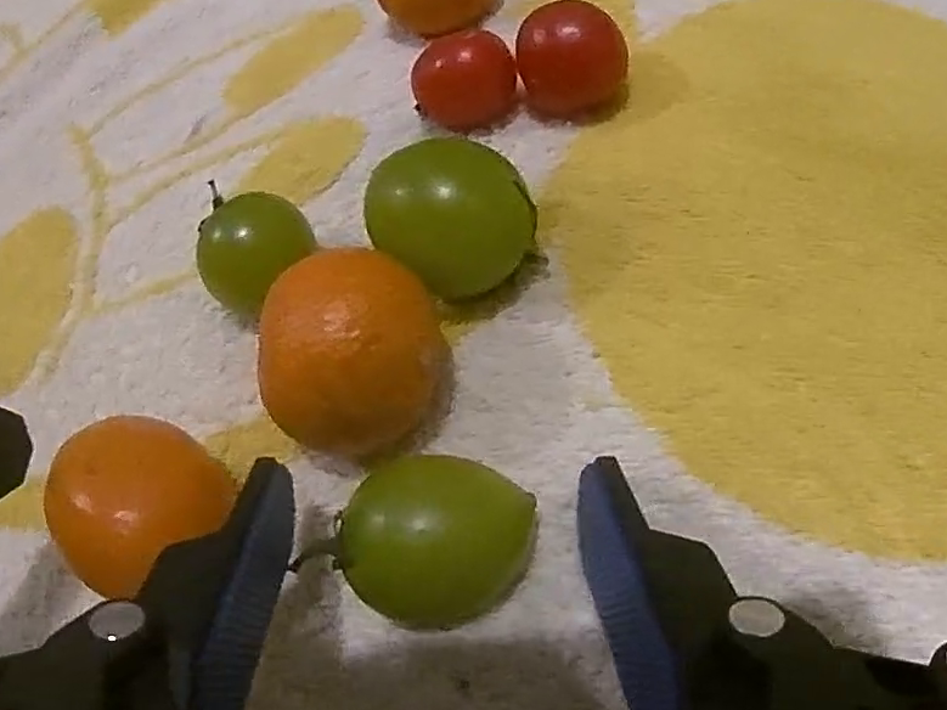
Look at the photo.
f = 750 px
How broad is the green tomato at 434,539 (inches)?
1.2 inches
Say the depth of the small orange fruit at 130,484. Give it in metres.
0.127 metres
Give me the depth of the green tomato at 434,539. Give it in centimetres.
11.0 centimetres
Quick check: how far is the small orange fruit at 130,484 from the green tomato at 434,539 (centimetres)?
5.9 centimetres
